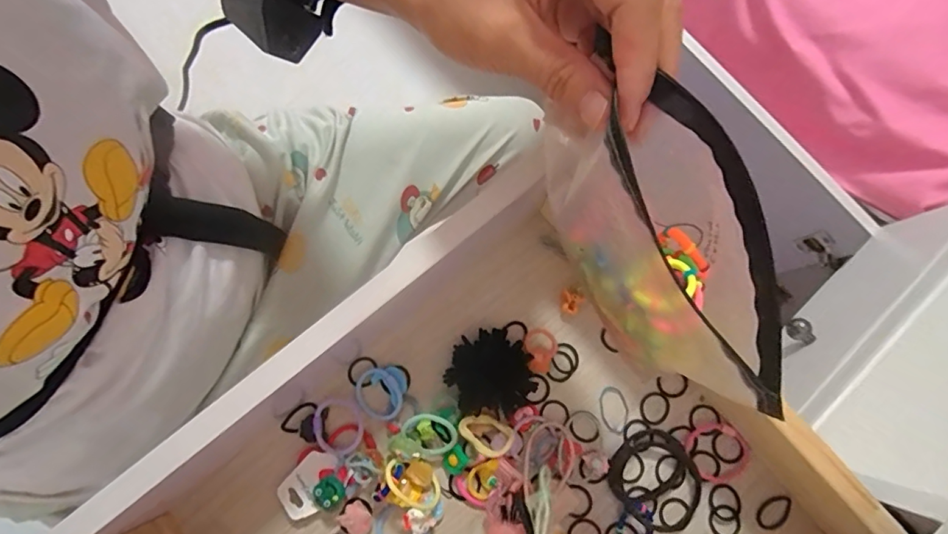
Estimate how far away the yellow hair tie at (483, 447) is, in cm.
31.0
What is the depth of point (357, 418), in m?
0.318
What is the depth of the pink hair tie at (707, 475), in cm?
32.0
